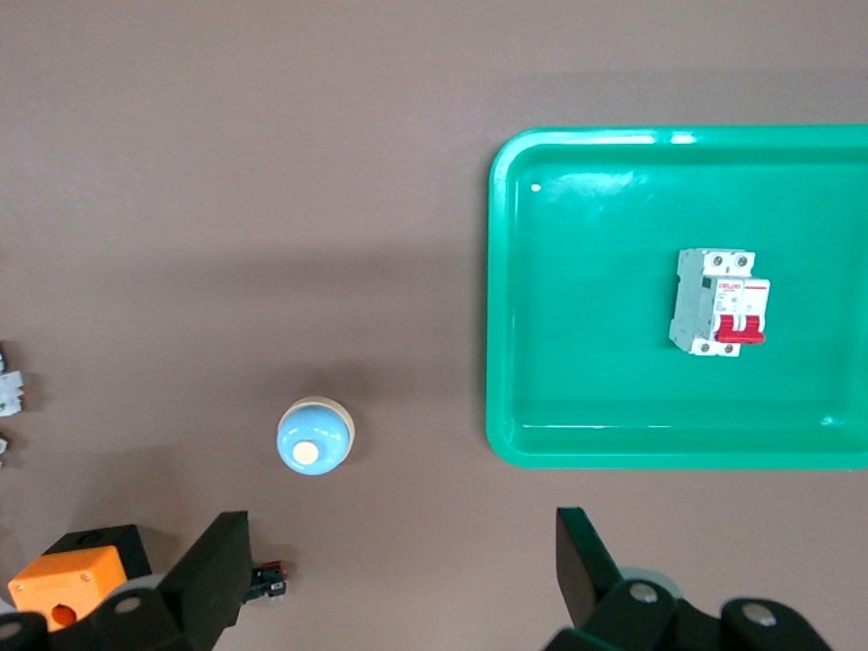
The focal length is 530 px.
Q1. If this photo were flipped left to right, which half would the green tray located at 594,209 appear in, left or right?
A1. left

Q2. If the picture were reflected across its vertical centre line, is the blue-topped round button located at 318,430 then to the left or right of the circuit breaker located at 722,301?
A2. right

Q3. With the photo rotated by one half turn, is the blue-topped round button located at 318,430 to the right or left of the circuit breaker?
A3. right

